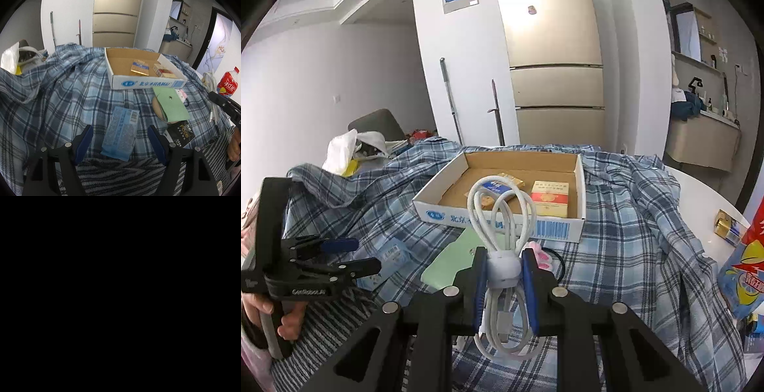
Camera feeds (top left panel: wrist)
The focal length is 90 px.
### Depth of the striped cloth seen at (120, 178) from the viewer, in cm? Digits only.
7.9

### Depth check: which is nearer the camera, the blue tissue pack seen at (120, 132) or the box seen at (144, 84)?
blue tissue pack

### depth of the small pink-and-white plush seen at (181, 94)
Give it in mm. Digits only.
205

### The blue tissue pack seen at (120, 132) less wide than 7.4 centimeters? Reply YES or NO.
YES

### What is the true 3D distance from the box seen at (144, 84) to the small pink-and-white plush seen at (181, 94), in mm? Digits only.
105

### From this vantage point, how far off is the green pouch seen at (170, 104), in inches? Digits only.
6.8

